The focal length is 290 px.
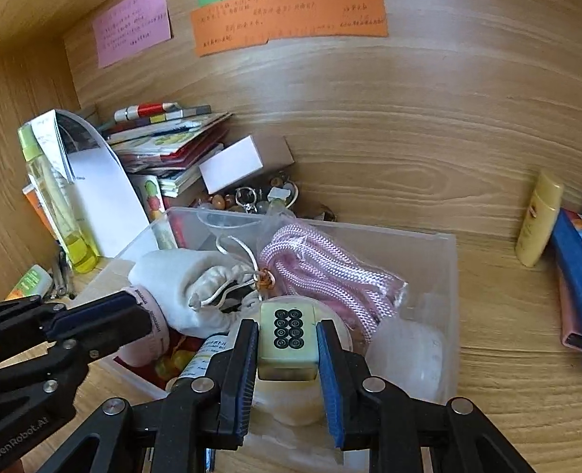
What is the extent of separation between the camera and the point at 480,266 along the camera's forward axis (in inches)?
10.26

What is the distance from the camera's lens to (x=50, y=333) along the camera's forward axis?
0.110 meters

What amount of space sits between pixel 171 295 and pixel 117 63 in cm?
35.9

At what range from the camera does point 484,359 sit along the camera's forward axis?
0.179m

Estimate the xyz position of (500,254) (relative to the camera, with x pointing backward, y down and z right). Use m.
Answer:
(-0.270, 0.015, 0.236)

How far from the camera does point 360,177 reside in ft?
1.039

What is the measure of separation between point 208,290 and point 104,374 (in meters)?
0.149

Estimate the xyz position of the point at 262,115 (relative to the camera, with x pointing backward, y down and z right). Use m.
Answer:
(-0.312, -0.137, -0.032)

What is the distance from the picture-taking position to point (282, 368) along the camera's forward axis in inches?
4.17

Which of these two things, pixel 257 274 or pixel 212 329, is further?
pixel 257 274

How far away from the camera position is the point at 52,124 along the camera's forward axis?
0.173 m

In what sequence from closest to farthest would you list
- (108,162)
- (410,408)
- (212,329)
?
1. (410,408)
2. (212,329)
3. (108,162)

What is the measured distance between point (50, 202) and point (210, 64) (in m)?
0.258

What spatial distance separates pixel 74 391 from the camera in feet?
0.281

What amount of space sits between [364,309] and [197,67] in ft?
1.038

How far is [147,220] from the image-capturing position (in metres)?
0.285

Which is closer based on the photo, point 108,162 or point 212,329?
point 212,329

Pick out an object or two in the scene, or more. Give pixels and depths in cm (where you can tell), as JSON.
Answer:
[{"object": "small tube", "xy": [538, 220]}, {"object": "clear plastic bin", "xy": [440, 245]}, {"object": "yellow bottle", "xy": [51, 198], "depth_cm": 27.3}, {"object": "pink rope", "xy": [327, 265]}, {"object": "pale mahjong tile", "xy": [287, 336], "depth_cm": 11.5}]
